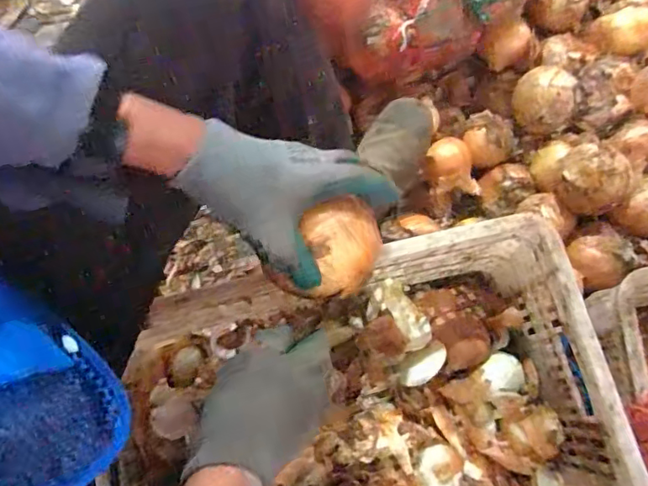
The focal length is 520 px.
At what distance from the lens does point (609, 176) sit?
0.662 metres

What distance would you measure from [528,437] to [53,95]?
590mm

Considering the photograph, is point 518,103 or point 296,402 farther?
point 518,103

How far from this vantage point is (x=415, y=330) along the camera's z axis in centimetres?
66.1

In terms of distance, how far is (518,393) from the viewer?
2.103 ft

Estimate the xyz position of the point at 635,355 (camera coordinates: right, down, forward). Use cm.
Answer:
(32.6, 11.7, 52.9)

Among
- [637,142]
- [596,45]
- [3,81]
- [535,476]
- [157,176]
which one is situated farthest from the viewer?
[596,45]

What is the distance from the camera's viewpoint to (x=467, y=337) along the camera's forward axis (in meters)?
0.647

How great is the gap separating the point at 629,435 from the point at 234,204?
17.06 inches

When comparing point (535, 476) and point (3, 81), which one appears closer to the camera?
point (3, 81)

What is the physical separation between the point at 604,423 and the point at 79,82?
1.809 feet

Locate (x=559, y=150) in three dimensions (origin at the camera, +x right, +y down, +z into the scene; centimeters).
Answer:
(34.5, -13.6, 74.8)

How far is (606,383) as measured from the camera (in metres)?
0.503

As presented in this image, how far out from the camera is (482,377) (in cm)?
64.3

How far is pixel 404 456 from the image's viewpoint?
50.1cm

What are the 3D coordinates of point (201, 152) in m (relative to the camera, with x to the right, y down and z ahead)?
(-0.093, -0.069, 0.407)

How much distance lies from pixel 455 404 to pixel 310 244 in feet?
1.061

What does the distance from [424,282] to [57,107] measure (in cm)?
52.3

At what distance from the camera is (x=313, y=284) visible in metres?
0.453

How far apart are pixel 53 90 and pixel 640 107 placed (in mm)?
732

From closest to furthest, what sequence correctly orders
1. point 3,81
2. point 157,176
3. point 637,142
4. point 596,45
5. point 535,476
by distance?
point 3,81
point 157,176
point 535,476
point 637,142
point 596,45

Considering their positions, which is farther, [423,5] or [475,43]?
[475,43]

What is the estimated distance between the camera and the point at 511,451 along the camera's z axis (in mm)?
623
